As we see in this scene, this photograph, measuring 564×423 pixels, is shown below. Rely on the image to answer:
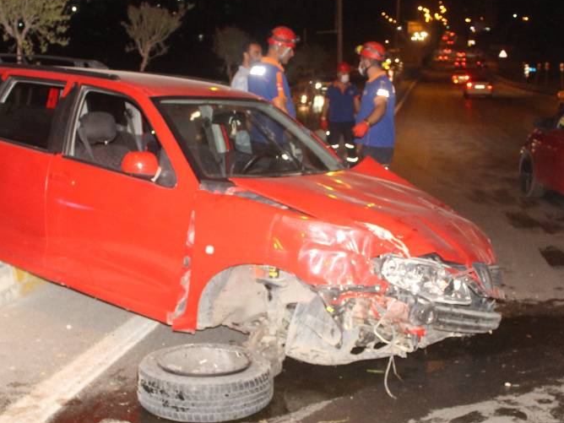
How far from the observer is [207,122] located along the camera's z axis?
5.74 metres

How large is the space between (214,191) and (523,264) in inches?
167

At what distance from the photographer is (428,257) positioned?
15.3ft

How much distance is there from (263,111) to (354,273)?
2.13 m

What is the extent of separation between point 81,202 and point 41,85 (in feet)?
4.26

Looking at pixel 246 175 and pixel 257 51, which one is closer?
pixel 246 175

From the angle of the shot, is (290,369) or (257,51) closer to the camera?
(290,369)

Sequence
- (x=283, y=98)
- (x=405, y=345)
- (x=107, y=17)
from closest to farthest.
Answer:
1. (x=405, y=345)
2. (x=283, y=98)
3. (x=107, y=17)

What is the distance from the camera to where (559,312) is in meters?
6.44

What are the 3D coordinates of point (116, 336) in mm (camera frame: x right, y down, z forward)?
(-1194, 899, 5697)

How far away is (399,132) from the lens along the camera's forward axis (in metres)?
23.3

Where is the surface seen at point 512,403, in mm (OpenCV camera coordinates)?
(1315, 1099, 4640)

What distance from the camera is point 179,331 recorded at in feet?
16.5

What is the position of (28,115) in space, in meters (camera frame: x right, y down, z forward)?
(-1.93, -0.73, 6.03)

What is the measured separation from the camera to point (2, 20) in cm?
1453

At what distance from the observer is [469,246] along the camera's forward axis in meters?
4.95

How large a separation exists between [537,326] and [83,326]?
3407mm

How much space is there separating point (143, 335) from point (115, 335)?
21 cm

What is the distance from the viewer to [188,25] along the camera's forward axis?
3060 inches

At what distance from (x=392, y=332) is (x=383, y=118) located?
13.4 ft

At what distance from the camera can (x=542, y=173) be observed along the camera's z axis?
37.2 feet

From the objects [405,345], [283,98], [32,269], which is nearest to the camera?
[405,345]

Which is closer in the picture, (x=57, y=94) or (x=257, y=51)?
(x=57, y=94)
